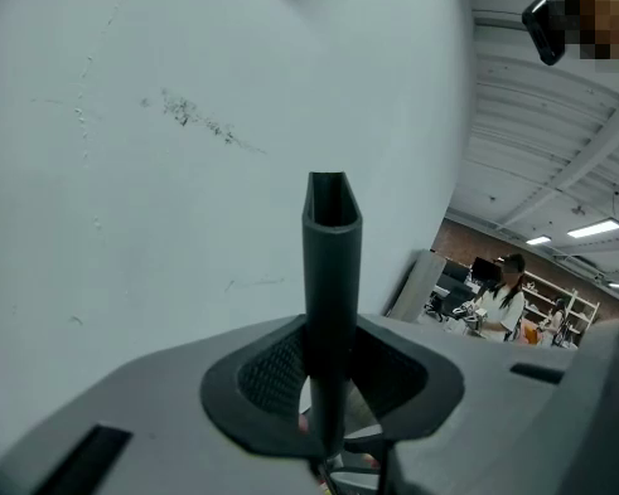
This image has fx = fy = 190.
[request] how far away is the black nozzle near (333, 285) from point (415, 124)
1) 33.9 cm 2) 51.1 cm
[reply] 2
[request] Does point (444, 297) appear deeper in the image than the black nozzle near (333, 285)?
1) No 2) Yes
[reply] 2
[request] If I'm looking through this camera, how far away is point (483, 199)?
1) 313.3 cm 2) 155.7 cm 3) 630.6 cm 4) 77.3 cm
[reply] 1
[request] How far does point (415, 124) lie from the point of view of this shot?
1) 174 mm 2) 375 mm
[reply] 2
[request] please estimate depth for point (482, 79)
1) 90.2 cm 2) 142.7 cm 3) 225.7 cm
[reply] 1
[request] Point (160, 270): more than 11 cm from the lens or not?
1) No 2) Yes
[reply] 2
